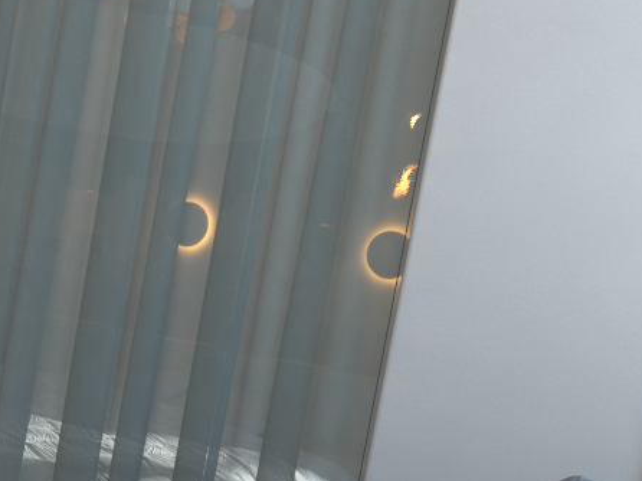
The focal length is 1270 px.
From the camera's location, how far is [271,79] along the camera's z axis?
2329 millimetres

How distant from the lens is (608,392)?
2085 mm

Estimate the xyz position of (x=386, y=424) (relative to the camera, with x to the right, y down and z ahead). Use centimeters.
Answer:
(11, 31, 220)

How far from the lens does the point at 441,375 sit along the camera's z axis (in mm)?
2176

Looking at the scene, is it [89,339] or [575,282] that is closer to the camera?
[575,282]

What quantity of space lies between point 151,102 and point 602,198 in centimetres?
83

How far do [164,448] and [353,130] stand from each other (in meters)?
0.67

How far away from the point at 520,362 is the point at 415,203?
0.36 metres

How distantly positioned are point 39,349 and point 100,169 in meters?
0.37

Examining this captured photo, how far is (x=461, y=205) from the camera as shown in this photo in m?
2.19

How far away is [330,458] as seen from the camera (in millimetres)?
2224

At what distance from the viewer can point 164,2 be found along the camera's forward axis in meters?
2.41

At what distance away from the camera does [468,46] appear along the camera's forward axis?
87.4 inches

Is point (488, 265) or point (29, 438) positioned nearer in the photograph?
point (488, 265)

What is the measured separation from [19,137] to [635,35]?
3.73ft

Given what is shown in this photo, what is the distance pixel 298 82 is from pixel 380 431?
628 mm

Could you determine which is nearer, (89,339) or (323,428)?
(323,428)

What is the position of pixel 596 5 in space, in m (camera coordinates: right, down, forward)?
(0.43, -0.36, 2.16)

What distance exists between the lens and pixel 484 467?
2.14 meters

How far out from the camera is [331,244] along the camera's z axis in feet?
7.42

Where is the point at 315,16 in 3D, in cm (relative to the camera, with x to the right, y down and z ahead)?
(-1, -39, 231)
